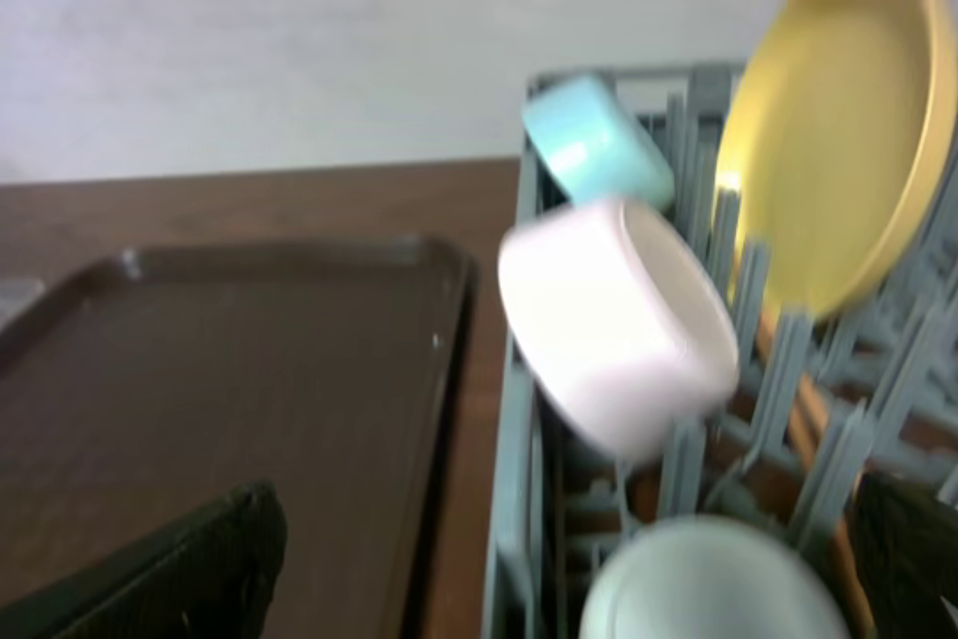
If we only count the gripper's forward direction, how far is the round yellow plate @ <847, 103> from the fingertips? 243 mm more.
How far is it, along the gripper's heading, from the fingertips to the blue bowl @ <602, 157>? Approximately 273 mm.
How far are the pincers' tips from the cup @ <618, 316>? Distance is 116 mm.
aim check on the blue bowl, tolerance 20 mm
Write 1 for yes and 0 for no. 0
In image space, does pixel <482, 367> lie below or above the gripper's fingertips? In the image, pixel <482, 367> is above the gripper's fingertips.
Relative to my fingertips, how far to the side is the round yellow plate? Approximately 149 mm right.
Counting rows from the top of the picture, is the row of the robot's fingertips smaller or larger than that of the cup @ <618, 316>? The row number is larger for the robot's fingertips.
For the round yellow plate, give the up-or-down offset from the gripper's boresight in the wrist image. A correction of 49 mm up.
